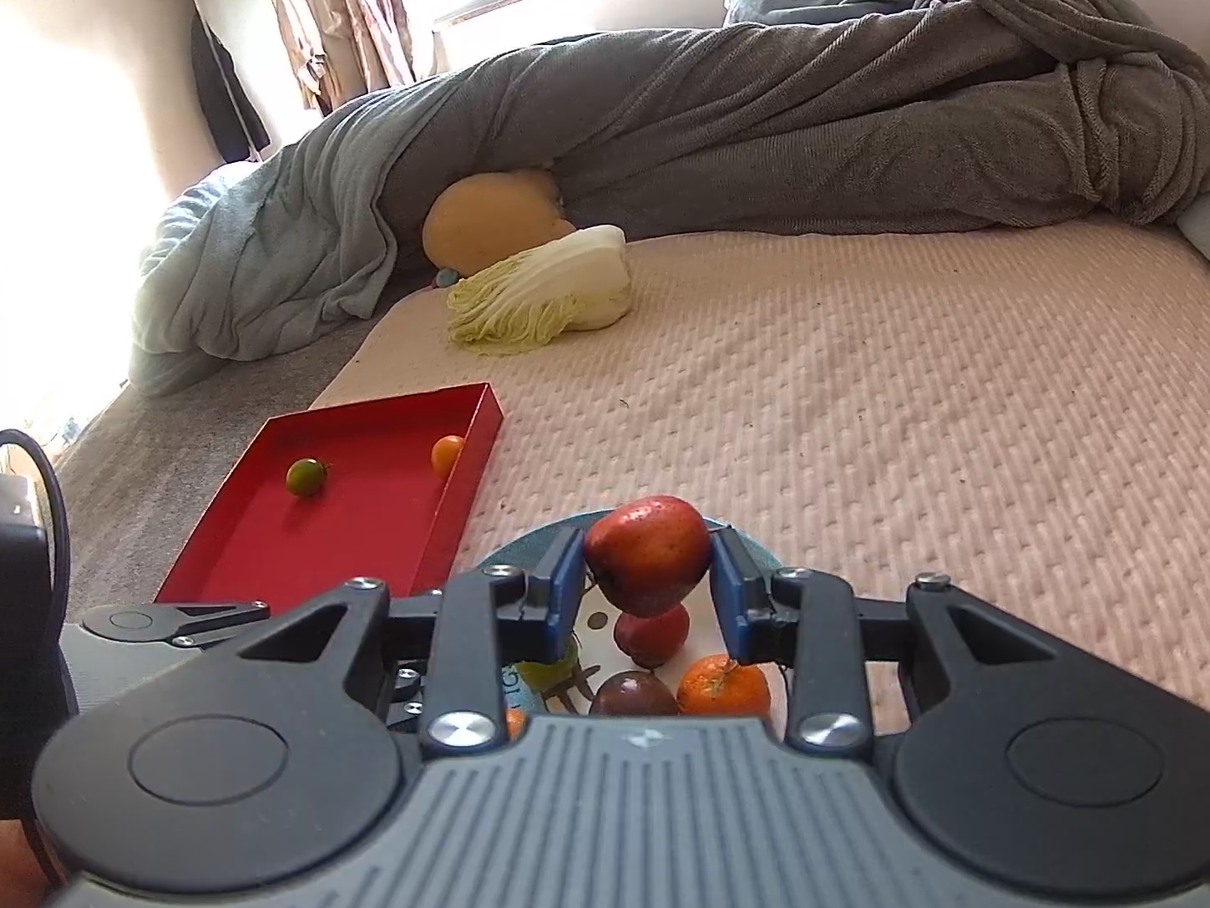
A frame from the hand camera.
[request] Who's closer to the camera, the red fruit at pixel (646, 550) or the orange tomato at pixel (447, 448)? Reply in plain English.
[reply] Comparing the red fruit at pixel (646, 550) and the orange tomato at pixel (447, 448), the smaller distance from the camera belongs to the red fruit.
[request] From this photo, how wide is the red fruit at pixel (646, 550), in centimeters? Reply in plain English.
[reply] The red fruit at pixel (646, 550) has a width of 2.7 centimeters.
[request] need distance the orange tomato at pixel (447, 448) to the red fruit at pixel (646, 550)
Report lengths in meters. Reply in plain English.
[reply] The vector from the orange tomato at pixel (447, 448) to the red fruit at pixel (646, 550) has a length of 0.320 meters.
